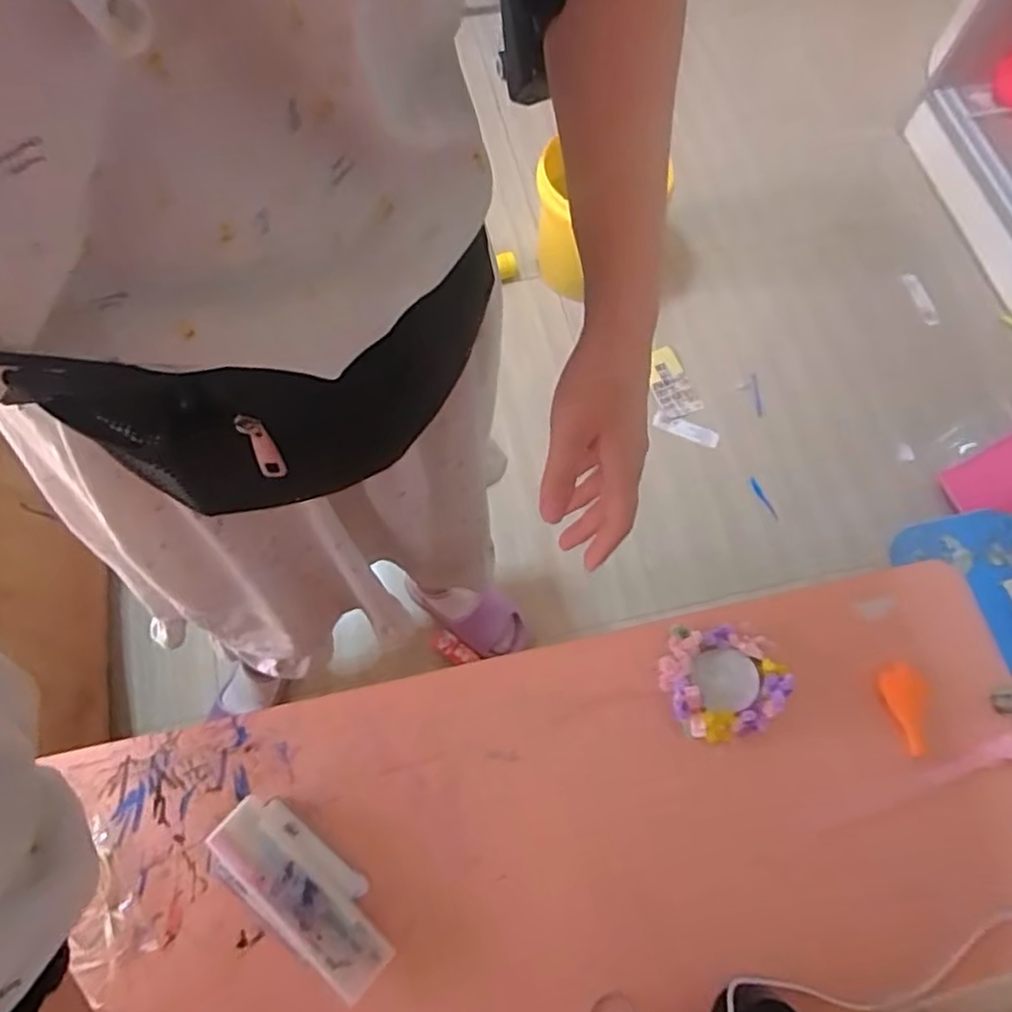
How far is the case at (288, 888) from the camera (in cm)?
45.1
